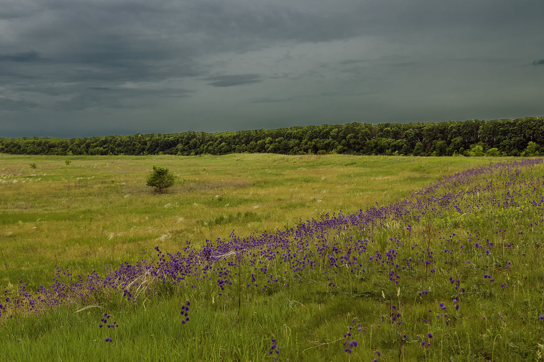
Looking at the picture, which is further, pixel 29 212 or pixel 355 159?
pixel 355 159

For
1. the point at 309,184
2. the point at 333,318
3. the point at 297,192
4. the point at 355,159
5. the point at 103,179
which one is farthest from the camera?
the point at 355,159

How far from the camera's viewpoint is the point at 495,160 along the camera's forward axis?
115 ft

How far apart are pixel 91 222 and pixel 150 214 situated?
331 centimetres

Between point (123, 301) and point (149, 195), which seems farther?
point (149, 195)

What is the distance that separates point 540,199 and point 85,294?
38.7ft

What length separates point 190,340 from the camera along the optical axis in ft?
10.7

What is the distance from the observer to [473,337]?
122 inches

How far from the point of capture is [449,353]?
2.87m

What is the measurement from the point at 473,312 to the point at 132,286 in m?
5.78

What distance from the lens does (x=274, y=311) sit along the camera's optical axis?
3.94 metres

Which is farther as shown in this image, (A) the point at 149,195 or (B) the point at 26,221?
(A) the point at 149,195

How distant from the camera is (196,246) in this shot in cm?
1086

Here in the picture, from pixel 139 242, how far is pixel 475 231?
12.0 metres

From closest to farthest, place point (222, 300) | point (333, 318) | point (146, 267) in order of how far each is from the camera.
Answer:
1. point (333, 318)
2. point (222, 300)
3. point (146, 267)

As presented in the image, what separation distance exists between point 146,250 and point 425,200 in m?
11.9

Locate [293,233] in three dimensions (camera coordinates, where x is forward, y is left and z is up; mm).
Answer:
(9617, -722, -1771)

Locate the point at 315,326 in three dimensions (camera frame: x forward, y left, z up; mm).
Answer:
(3688, -557, -1874)

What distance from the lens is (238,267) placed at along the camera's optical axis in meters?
6.45

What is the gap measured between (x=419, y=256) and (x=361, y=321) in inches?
100.0

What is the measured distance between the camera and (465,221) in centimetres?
735

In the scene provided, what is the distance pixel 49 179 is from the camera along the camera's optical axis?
38.4m

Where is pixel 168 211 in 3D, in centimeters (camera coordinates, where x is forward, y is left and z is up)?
(1956, 706, -209)
